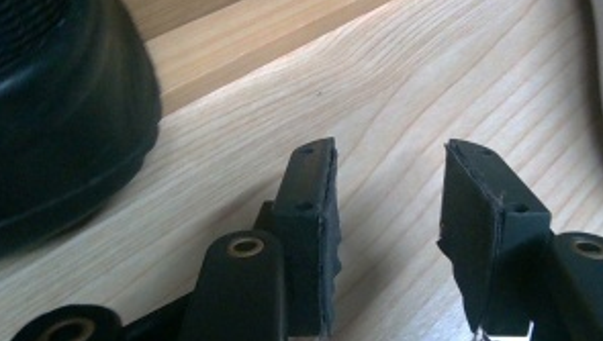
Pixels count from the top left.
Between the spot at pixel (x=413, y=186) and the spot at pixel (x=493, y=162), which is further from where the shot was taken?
the spot at pixel (x=413, y=186)
